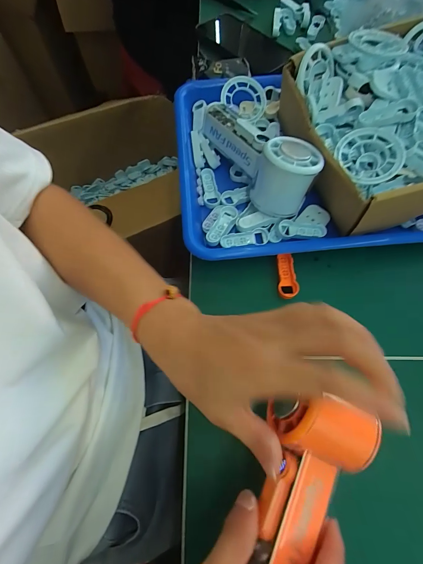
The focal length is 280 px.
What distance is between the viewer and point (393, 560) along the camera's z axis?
27.1 cm

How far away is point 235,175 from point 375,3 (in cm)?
32.8

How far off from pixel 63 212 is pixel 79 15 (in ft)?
3.699

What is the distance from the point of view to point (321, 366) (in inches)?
5.85

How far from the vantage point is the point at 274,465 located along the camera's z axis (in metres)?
0.171

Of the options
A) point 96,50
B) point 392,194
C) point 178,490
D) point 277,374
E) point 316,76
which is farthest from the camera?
point 96,50

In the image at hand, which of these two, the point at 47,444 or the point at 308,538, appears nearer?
the point at 308,538

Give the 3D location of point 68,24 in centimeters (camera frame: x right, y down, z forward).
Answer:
(-49.1, -88.6, 97.1)

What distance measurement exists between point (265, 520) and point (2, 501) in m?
0.157

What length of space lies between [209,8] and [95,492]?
0.698m

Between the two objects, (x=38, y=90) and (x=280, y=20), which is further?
(x=38, y=90)

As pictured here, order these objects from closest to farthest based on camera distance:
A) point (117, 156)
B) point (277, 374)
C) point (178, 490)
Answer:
point (277, 374), point (178, 490), point (117, 156)

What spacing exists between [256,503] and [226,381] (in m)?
0.088

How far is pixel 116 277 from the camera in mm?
226

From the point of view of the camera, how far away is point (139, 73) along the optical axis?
1.092 m

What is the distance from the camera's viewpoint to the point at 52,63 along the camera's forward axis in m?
1.136

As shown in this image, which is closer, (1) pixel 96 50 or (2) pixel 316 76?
(2) pixel 316 76

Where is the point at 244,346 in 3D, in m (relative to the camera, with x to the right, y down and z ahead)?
(0.020, 0.038, 0.168)

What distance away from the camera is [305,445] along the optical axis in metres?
0.185

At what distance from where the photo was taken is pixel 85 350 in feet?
0.791

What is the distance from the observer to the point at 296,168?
248mm

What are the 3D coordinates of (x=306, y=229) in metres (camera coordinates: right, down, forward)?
(0.101, -0.055, 0.300)

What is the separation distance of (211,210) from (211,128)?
0.317ft
